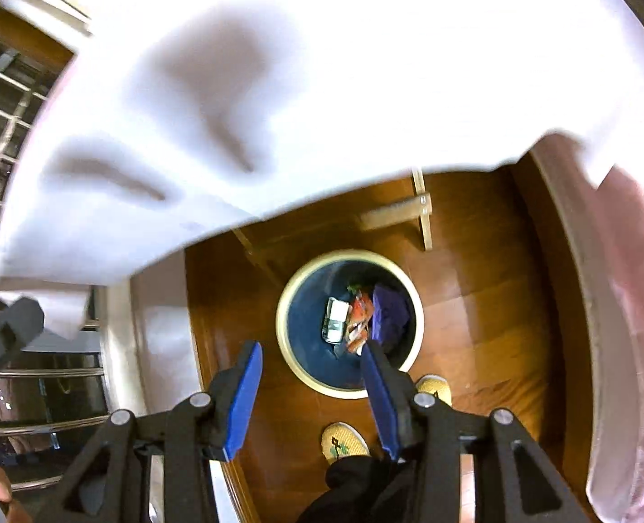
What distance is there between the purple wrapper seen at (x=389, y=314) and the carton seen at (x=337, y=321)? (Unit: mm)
115 millimetres.
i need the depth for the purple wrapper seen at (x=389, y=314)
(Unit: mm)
524 millimetres.
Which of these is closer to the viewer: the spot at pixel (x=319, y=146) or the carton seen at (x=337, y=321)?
The spot at pixel (x=319, y=146).
